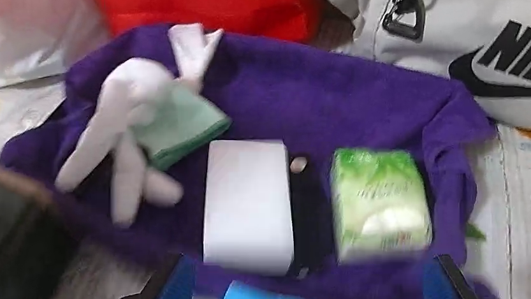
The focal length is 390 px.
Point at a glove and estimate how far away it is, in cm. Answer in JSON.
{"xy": [122, 132], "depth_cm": 26.2}
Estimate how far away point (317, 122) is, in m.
0.313
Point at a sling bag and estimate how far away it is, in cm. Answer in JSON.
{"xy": [524, 11], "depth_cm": 24.1}
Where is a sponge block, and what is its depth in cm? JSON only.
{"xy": [247, 205], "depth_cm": 22.3}
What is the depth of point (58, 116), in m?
0.299
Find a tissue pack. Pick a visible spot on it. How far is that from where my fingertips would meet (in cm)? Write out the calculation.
Where the fingertips would meet: at (312, 265), depth ~ 12.9 cm
Tissue pack: at (380, 211), depth ~ 22.8 cm
Forward = object depth - fingertip depth = 22.8 - 12.9 = 9.9 cm
Right of the fingertips ~ 4.2 cm
Down from the fingertips ~ -0.4 cm
Total distance = sqrt(forward**2 + right**2 + down**2) = sqrt(9.9**2 + 4.2**2 + (-0.4)**2) = 10.8 cm
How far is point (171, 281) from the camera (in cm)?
9.2
